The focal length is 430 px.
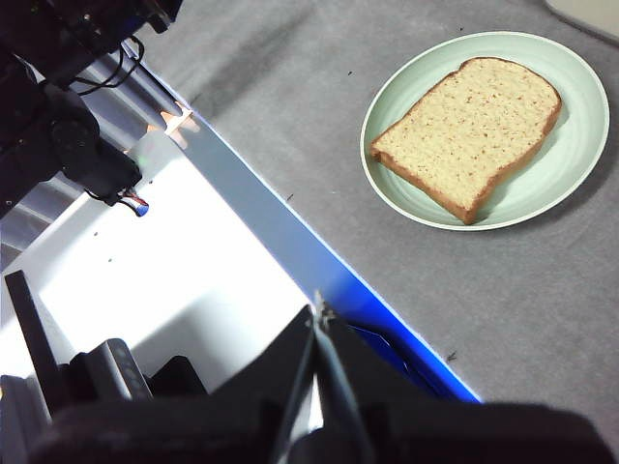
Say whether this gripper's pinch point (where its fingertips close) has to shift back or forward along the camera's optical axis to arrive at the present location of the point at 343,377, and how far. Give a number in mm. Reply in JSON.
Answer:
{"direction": "back", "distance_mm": 47}

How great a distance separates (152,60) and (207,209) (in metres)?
0.30

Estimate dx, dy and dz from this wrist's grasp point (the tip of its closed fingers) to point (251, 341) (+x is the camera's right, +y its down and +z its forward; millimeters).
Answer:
(-60, 76, 267)

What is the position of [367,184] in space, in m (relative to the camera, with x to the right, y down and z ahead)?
(0.048, -0.045, 0.422)

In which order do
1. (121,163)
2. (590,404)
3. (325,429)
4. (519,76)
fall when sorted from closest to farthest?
(325,429), (590,404), (519,76), (121,163)

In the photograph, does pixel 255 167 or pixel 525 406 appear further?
pixel 255 167

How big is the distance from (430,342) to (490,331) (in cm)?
4.5

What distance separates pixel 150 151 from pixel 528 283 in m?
0.45

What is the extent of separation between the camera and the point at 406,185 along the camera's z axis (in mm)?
396

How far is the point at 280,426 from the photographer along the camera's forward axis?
72 millimetres

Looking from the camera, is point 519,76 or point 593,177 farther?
point 519,76

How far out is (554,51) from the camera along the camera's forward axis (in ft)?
1.22

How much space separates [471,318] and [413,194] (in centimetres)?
11.7

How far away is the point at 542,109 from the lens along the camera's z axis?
1.179 feet

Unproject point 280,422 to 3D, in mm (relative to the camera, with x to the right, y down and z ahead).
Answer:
(-6, 32, 72)

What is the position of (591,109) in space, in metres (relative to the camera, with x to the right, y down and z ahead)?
(0.219, -0.097, 0.350)

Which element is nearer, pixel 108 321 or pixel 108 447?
pixel 108 447

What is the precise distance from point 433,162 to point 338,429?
0.32 metres

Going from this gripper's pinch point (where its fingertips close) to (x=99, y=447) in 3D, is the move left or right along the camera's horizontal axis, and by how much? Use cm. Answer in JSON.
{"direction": "left", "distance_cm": 2.6}

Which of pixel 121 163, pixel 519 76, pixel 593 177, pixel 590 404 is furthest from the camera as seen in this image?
pixel 121 163

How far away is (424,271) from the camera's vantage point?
367mm

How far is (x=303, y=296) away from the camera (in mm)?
399

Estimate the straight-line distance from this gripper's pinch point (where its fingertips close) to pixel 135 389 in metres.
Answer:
0.24

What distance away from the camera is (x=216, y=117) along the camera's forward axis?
539 millimetres

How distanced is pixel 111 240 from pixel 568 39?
0.52 m

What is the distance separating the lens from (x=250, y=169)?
1.592ft

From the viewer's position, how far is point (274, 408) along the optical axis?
6.7 cm
